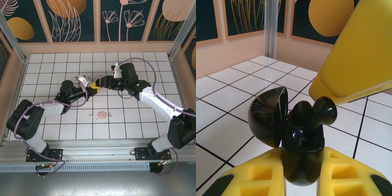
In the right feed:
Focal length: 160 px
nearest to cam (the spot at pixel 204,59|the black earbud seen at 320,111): The black earbud seen at 320,111.
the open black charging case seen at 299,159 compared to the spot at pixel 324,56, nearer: The open black charging case seen at 299,159.
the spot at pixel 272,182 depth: 60 mm.
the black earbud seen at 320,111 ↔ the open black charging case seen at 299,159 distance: 22 mm.
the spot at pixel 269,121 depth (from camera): 72 mm.
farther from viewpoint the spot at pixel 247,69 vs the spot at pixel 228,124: The spot at pixel 247,69.
